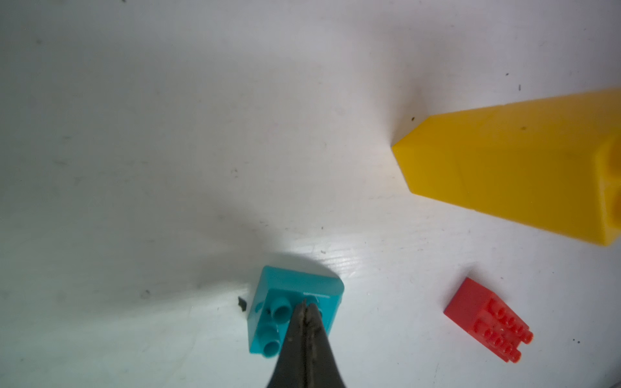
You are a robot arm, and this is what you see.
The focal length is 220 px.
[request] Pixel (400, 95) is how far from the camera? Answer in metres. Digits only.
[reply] 0.118
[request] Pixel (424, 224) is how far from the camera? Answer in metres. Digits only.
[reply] 0.141
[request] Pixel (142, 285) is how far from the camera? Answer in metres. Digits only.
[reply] 0.099
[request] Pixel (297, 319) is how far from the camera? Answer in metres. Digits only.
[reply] 0.082
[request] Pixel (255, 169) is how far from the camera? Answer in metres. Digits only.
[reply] 0.104
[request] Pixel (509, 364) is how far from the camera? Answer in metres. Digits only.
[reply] 0.205
